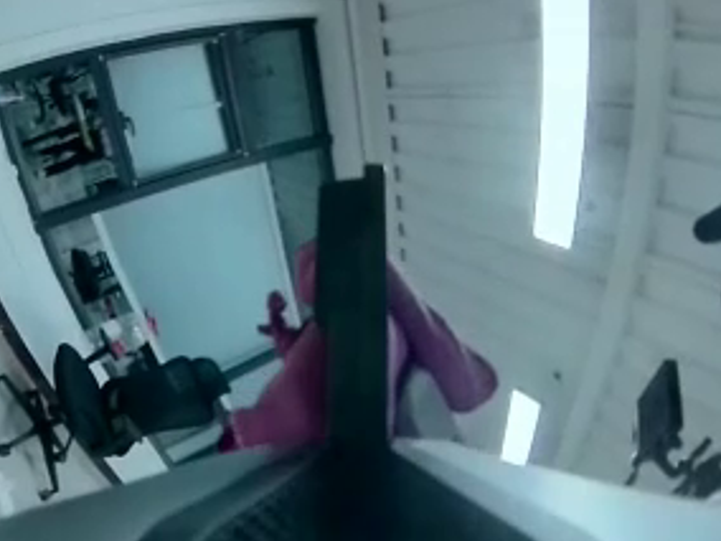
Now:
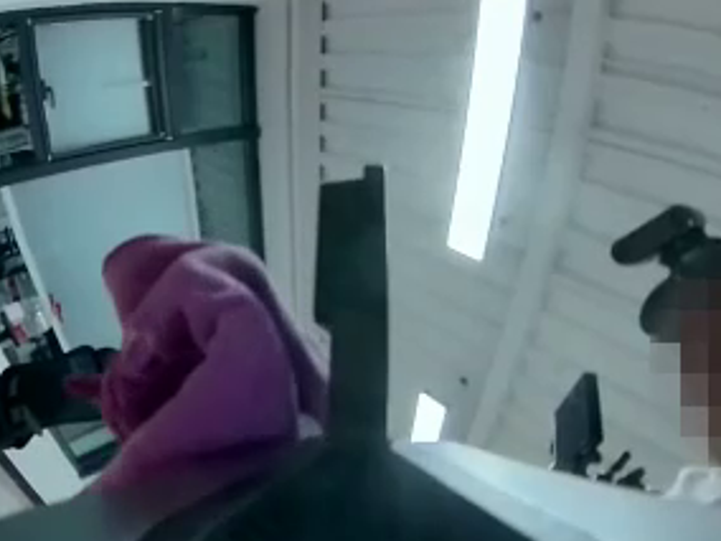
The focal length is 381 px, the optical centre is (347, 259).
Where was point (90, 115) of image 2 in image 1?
[168, 139]
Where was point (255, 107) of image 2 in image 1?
[325, 116]
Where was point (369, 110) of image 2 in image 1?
[438, 106]
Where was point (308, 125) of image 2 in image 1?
[378, 128]
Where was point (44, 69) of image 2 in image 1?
[121, 101]
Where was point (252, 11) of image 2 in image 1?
[311, 22]
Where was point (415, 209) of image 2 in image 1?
[494, 202]
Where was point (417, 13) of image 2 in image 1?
[477, 2]
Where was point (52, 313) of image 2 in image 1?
[147, 328]
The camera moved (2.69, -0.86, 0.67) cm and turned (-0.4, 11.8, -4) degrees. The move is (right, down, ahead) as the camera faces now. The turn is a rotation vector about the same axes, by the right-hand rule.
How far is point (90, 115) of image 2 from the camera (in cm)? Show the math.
Match in image 1: (168, 139)
Lens distortion: too large to triangulate
Depth by eye ≈ 204.2 cm
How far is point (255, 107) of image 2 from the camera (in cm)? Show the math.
Match in image 1: (325, 116)
Lens distortion: too large to triangulate
Depth by eye ≈ 279.1 cm
